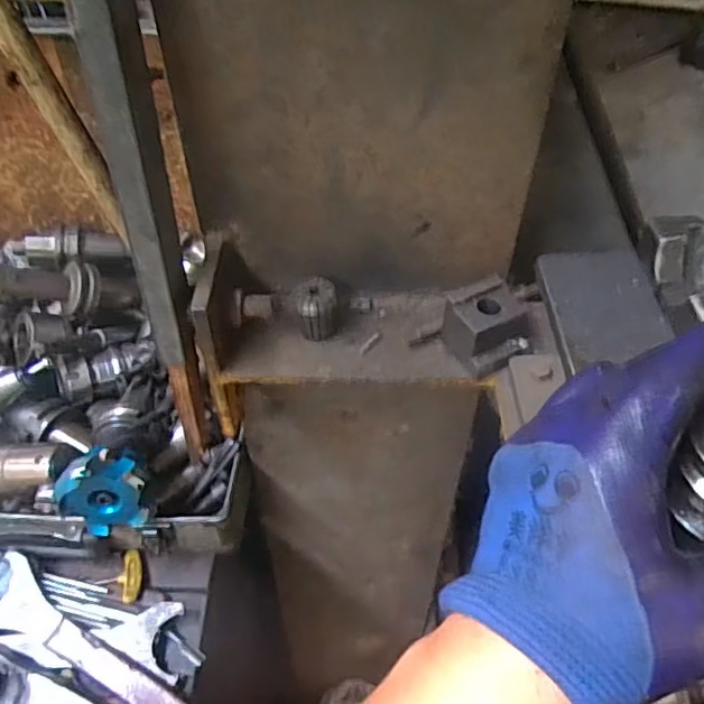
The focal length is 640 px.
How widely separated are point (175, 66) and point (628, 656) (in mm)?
354

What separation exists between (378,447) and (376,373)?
21.6cm

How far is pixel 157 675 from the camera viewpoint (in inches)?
22.03

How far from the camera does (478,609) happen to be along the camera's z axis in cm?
22.5

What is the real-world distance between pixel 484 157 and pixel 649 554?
0.27 m

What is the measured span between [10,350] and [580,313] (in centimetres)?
60.6

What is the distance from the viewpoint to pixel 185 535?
605mm

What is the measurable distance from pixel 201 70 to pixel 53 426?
431mm

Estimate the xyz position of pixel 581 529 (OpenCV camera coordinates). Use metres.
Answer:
(0.077, 0.060, 0.217)

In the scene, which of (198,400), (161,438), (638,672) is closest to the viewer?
(638,672)

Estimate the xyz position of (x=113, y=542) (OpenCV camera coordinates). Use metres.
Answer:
(-0.230, 0.183, 0.622)

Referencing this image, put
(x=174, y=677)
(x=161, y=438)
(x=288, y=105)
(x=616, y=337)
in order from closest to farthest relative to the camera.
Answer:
(x=616, y=337) → (x=288, y=105) → (x=174, y=677) → (x=161, y=438)

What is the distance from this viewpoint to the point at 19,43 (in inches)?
12.06

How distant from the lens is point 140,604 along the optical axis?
1.997 ft

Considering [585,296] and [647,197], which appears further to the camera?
[647,197]

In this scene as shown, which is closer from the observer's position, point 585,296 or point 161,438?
point 585,296

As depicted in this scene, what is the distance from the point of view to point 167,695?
554mm

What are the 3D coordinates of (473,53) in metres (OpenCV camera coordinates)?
(0.067, -0.165, 0.355)

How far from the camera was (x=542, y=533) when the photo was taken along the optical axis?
0.23 meters

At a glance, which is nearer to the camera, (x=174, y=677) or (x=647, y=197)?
(x=174, y=677)

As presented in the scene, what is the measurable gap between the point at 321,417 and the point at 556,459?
0.39 m

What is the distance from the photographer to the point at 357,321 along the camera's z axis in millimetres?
478

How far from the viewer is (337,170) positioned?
1.342 feet
